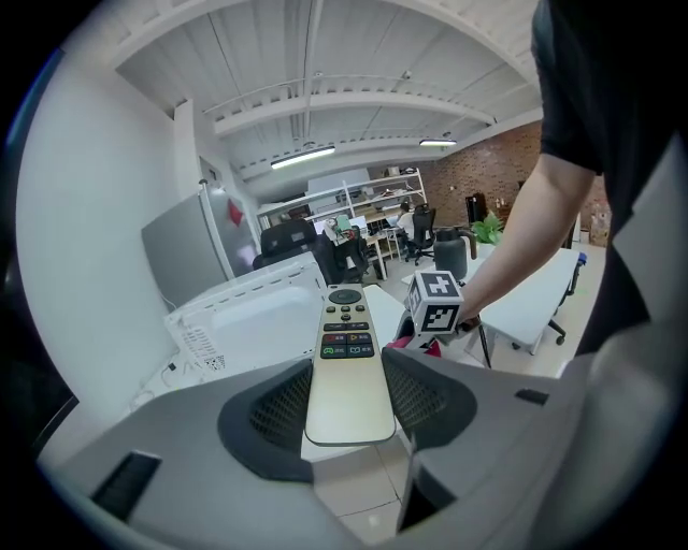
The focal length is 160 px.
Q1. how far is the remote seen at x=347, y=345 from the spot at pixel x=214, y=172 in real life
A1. 2.09 m.

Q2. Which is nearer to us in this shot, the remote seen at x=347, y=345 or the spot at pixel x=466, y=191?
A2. The remote seen at x=347, y=345.

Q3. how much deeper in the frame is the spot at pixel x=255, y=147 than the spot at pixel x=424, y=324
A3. 1.93 m.

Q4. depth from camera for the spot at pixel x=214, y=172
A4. 1.25 m.

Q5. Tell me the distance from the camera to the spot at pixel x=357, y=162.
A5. 3.50 m.

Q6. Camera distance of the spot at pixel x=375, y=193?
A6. 3.70 m.

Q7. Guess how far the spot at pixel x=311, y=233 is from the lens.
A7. 1.01 m.

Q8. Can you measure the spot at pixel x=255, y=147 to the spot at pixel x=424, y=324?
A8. 3.38 m.

